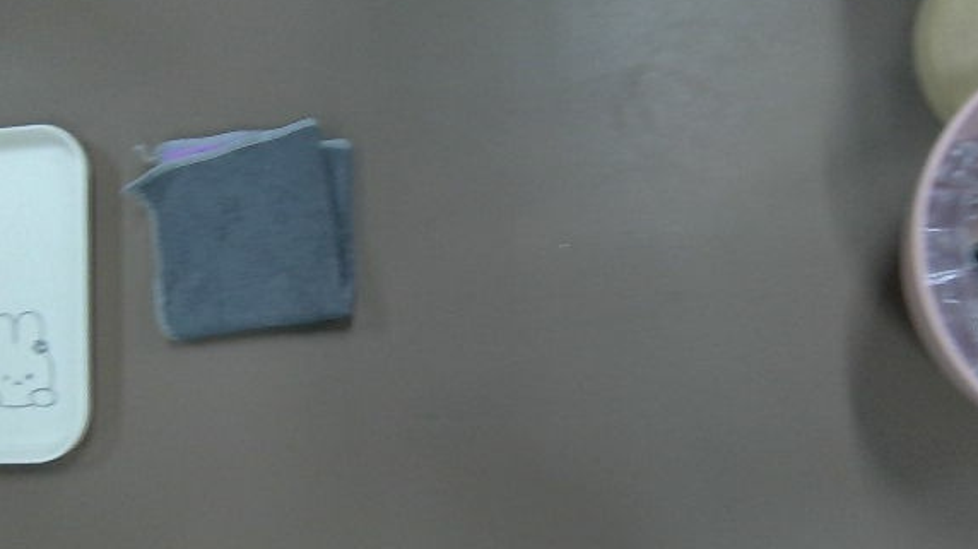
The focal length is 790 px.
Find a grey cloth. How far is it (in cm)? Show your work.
Position in the image: (248, 207)
Edge pixels: (233, 133), (264, 328)
Span in the image = √((264 - 233)² + (328 - 133)²) = 197 px
True span ≈ 13.1 cm
Depth = focal length · true span / span in the image = 790 · 13.1 / 197 = 52.5 cm
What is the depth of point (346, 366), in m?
0.50
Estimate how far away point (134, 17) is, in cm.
54.0
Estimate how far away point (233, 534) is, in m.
0.50
